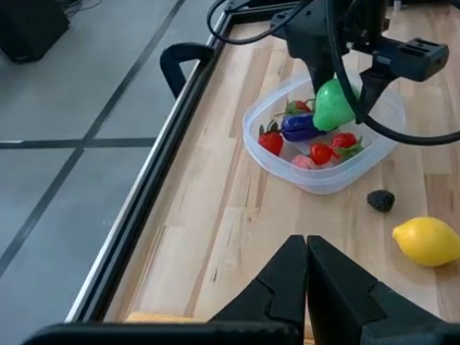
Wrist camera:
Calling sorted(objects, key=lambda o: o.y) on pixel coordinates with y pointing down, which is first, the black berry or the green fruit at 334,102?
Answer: the green fruit
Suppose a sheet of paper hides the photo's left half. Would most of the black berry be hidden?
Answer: no
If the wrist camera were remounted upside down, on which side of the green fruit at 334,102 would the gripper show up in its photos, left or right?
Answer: right
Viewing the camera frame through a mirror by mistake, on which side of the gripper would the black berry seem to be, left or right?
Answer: left
